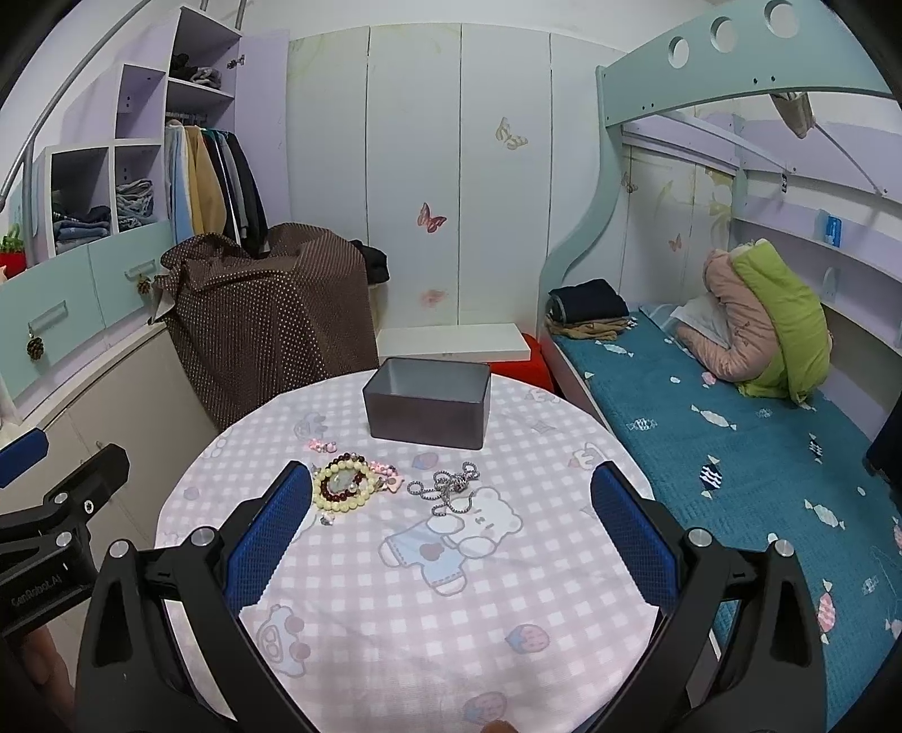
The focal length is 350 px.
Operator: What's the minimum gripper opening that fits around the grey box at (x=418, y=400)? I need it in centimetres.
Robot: ~14.6 centimetres
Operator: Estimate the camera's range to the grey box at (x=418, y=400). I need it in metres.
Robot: ~0.388 metres
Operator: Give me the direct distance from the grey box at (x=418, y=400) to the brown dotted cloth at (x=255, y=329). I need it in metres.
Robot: ~0.627 metres
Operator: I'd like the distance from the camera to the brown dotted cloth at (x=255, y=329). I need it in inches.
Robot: ~31.1 inches
